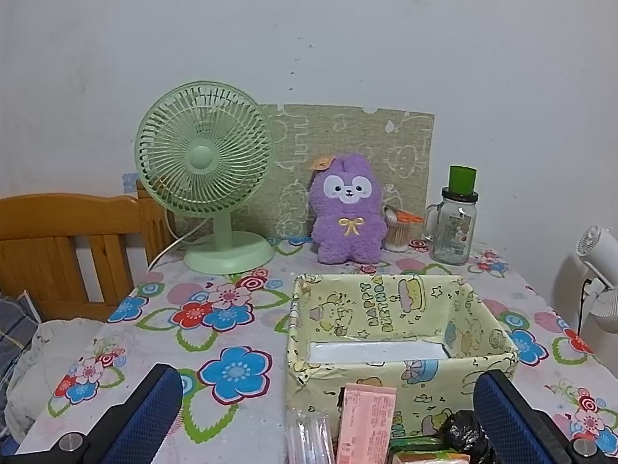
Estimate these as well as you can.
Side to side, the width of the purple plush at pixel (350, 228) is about 5.0 inches.
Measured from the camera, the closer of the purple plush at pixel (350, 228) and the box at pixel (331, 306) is the box.
